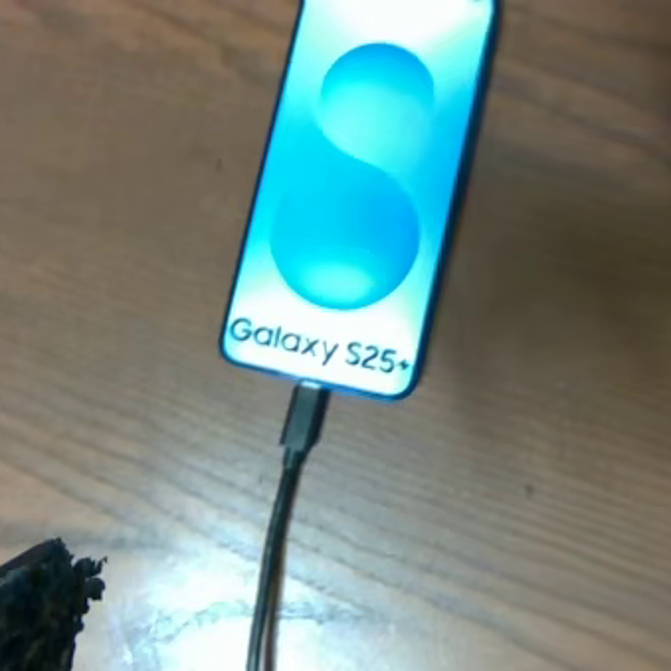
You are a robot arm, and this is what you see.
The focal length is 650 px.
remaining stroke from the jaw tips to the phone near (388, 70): 189 mm
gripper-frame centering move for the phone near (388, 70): Right: 2 mm and up: 68 mm
